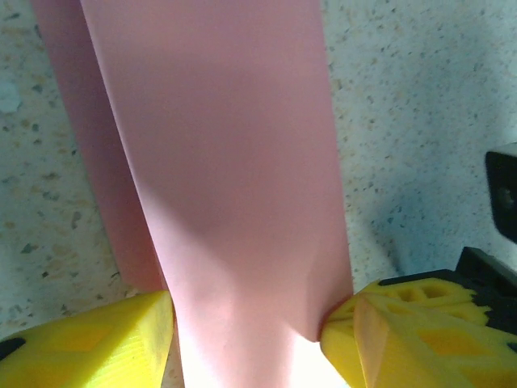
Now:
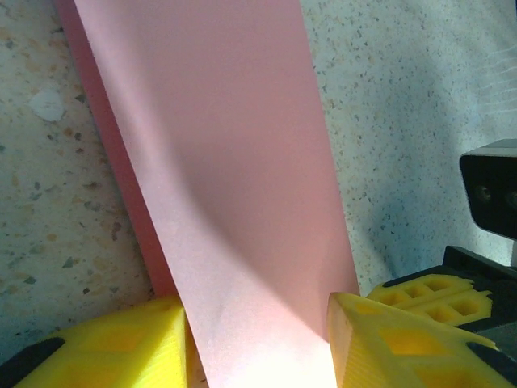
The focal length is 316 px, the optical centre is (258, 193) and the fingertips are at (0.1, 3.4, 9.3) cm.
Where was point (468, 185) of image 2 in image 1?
[492, 186]
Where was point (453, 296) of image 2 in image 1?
[448, 307]
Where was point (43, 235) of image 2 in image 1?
[2, 223]
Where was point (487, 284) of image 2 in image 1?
[491, 298]
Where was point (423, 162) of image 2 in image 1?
[455, 148]
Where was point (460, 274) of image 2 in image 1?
[465, 282]
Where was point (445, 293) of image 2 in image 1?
[440, 303]
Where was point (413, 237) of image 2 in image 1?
[429, 231]
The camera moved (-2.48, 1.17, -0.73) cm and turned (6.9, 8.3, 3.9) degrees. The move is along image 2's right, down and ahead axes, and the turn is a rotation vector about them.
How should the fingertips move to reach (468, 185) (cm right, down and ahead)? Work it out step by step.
Match in image 1: (492, 186)
Lens distortion: small
Without the rotation = (492, 186) rotated by (-6.9, -8.3, -3.9) degrees = (428, 210)
Shift in x = 428 − 468 = -40 px
Pixels from centre = 428 − 258 = 170 px
Depth = (focal length × move right − pixels from centre × move ahead) ÷ shift = (316 × (-2.48) − 170 × (-0.73)) ÷ (-40) = (-783.68 − (-124.1)) ÷ (-40) = -659.58 ÷ (-40) = 16.5 cm
Right of the camera ≈ 11.2 cm
Down from the camera ≈ -0.4 cm
From the fingertips = (right, down, depth) − fingertips = (11.2, -0.4, 16.5) − (0.1, 3.4, 9.3) = (11.1, -3.8, 7.2) cm
Between the fingers? no
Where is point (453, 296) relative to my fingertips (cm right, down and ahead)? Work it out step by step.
Match in image 1: (448, 307)
Lens distortion: small
Without the rotation = (448, 307) rotated by (-6.9, -8.3, -3.9) degrees = (406, 330)
Shift in x = 406 − 453 = -47 px
Pixels from centre = 406 − 258 = 148 px
Depth = (focal length × move right − pixels from centre × move ahead) ÷ shift = (316 × (-2.48) − 148 × (-0.73)) ÷ (-47) = (-783.68 − (-108.04)) ÷ (-47) = -675.64 ÷ (-47) = 14.4 cm
Right of the camera = (x − centre x) × depth ÷ focal length = (453 − 258) × 14.4 ÷ 316 = 8.9 cm
Down from the camera = (y − centre y) × depth ÷ focal length = (296 − 193) × 14.4 ÷ 316 = 4.7 cm
From the fingertips = (right, down, depth) − fingertips = (8.9, 4.7, 14.4) − (0.1, 3.4, 9.3) = (8.8, 1.3, 5.1) cm
Between the fingers? no
